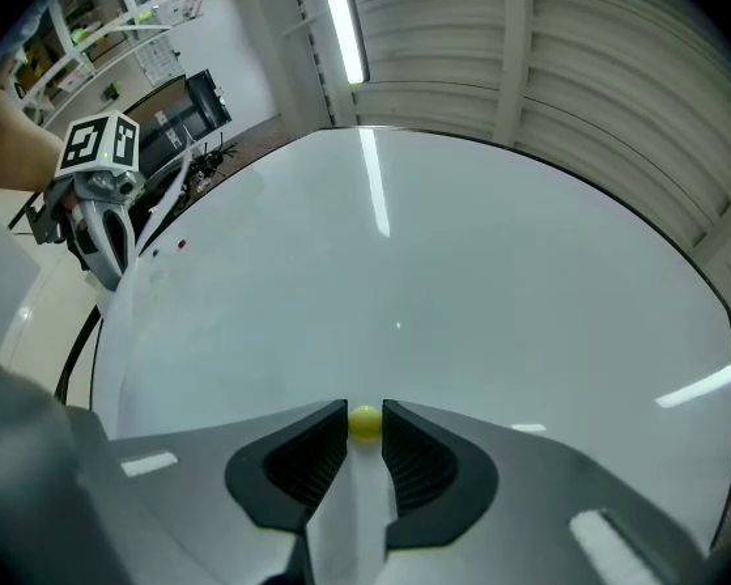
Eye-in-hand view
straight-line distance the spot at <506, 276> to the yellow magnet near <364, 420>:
5.7 inches
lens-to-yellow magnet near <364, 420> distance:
4.0 inches
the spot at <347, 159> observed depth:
13.0 inches
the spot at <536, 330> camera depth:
4.1 inches
